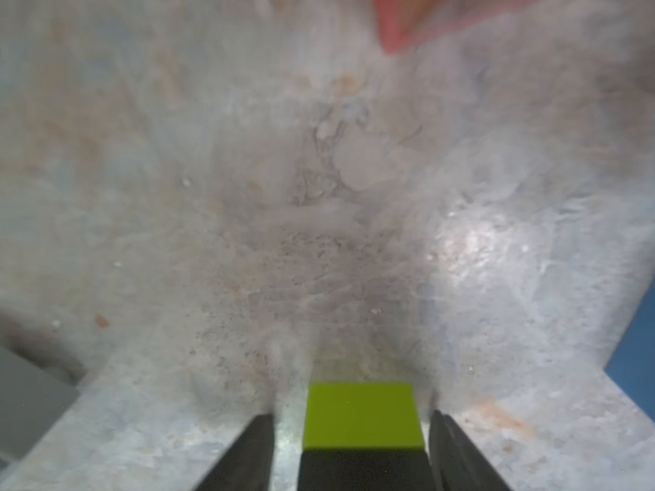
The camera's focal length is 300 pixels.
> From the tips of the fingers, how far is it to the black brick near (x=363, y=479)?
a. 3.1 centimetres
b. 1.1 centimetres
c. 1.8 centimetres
a.
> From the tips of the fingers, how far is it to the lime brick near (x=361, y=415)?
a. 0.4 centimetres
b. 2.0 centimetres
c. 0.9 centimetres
b.
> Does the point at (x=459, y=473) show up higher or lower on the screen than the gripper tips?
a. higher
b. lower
b.
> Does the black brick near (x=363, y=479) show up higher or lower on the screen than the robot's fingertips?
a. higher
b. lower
b.
